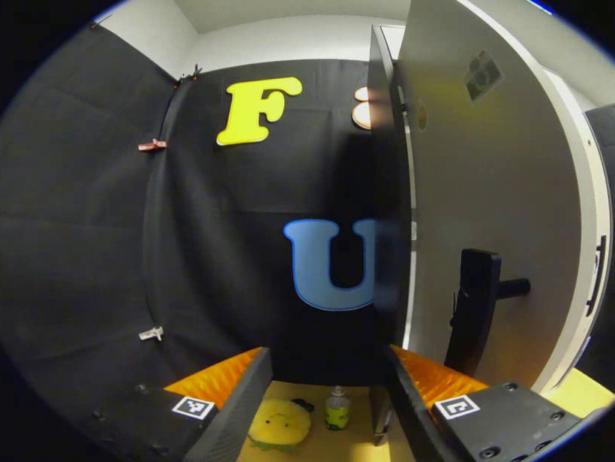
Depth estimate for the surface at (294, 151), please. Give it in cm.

about 69.4 centimeters

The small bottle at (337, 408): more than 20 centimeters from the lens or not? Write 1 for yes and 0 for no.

1

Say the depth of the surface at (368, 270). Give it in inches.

about 25.2 inches

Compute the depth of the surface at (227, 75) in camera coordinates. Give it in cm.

about 75.7 centimeters

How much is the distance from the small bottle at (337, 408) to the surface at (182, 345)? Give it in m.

about 0.556 meters

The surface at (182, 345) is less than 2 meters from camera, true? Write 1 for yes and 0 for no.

1

